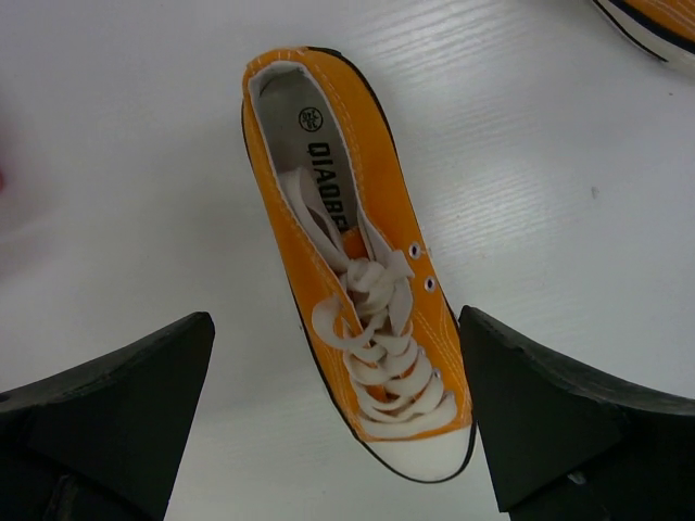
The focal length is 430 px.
Estimate the orange shoe at <358, 327>'s real width, not how big it looks in the image. Answer: 0.064 metres.
Estimate the distance between the camera and the orange shoe at <358, 327>. Answer: 0.178 metres.
